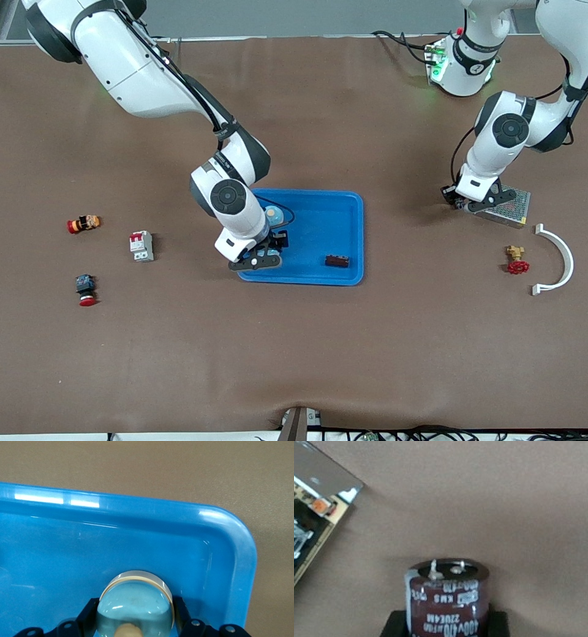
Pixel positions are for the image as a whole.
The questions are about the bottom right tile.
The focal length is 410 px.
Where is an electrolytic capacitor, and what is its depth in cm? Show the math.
Pixel: (447, 601)
Endpoints: (409, 634), (487, 634)
Span in pixels = 487 - 409 = 78 px
Actual span ≈ 2.7 cm
Distance from the camera = focal length × actual span / span in pixels = 410 × 2.7 / 78 = 14.2 cm
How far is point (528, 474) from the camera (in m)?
0.154
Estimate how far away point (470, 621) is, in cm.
13.9
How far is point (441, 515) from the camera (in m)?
0.158
